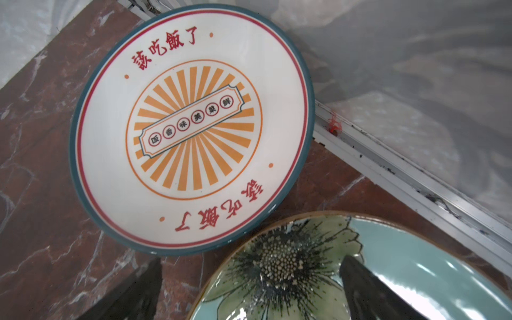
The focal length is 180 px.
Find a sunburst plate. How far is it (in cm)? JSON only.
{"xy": [191, 130], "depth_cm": 16.1}
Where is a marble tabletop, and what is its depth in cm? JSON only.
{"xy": [41, 166], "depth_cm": 17.8}
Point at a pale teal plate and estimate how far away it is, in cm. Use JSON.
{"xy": [415, 263], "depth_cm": 10.6}
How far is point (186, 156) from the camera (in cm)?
15.5
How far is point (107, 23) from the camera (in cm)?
21.6
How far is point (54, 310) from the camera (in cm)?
14.2
